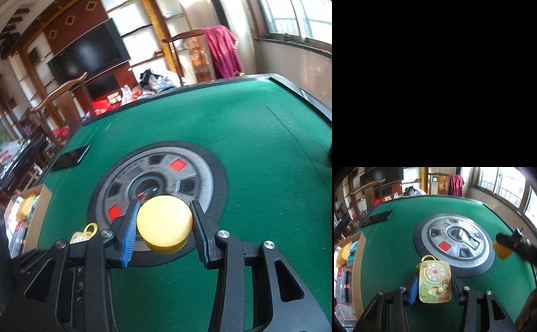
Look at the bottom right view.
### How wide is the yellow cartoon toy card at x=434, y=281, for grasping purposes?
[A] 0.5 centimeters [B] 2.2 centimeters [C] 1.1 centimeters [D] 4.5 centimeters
[D]

